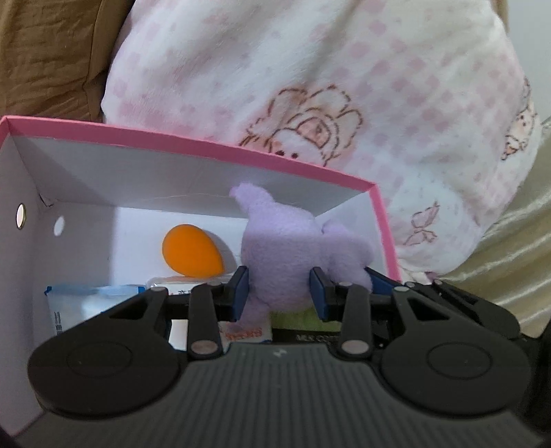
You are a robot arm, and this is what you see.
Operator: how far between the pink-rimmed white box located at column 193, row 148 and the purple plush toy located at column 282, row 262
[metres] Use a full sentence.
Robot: distance from the pink-rimmed white box located at column 193, row 148 to the purple plush toy located at column 282, row 262 is roughly 0.084 m
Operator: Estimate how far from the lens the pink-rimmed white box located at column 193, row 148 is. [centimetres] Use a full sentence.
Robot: The estimated depth of the pink-rimmed white box located at column 193, row 148 from the camera is 13.8 cm.
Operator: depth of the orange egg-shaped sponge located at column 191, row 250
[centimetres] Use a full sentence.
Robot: The estimated depth of the orange egg-shaped sponge located at column 191, row 250 from the camera is 18.3 cm.
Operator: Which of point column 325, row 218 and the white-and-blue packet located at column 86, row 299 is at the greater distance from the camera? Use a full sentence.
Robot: Comparing point column 325, row 218 with the white-and-blue packet located at column 86, row 299, the object at greater depth is point column 325, row 218.
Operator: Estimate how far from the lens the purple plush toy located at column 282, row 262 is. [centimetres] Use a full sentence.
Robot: From the lens, the purple plush toy located at column 282, row 262 is about 14.8 cm away.
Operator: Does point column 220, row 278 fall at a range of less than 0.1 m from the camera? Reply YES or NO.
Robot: NO
